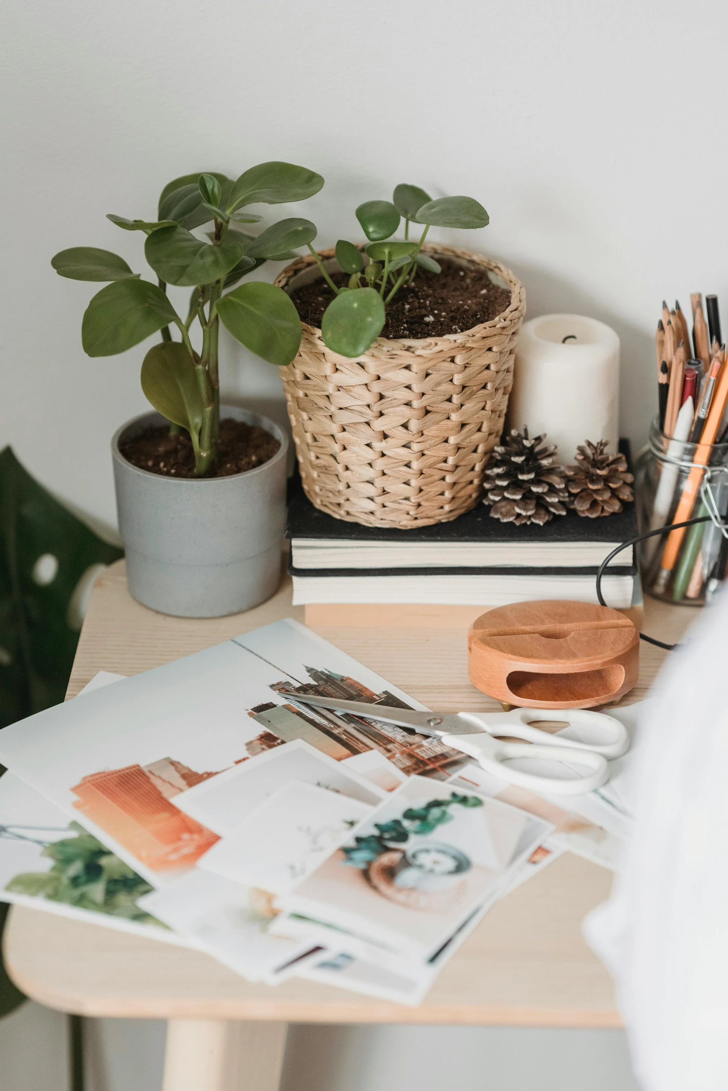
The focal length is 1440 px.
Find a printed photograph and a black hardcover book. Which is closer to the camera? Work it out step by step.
Printed photograph: at (418, 866), depth ≈ 75.1 cm
Black hardcover book: at (460, 541), depth ≈ 92.7 cm
Compare the depths: 75.1 < 92.7
Closer: printed photograph
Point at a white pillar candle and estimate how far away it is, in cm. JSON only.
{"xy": [567, 382], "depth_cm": 93.9}
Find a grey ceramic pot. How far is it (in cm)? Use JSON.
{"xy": [201, 530], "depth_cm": 91.7}
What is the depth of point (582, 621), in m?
0.89
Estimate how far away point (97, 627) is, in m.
0.95
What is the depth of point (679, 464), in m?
0.94
